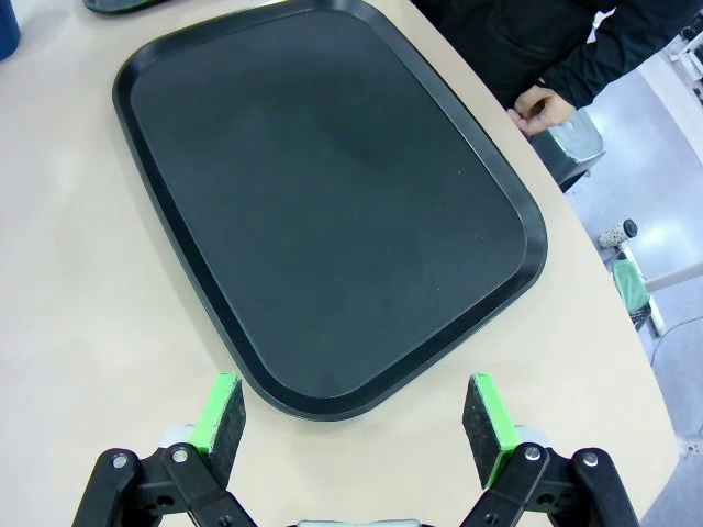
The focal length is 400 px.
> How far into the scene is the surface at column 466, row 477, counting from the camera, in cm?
24.9
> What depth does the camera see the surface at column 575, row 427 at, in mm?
279
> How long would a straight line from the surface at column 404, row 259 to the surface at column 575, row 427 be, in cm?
20.6
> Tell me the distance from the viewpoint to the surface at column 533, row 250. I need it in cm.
30.5
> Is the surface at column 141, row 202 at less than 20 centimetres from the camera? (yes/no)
No
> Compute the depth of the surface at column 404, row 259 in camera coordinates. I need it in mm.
280
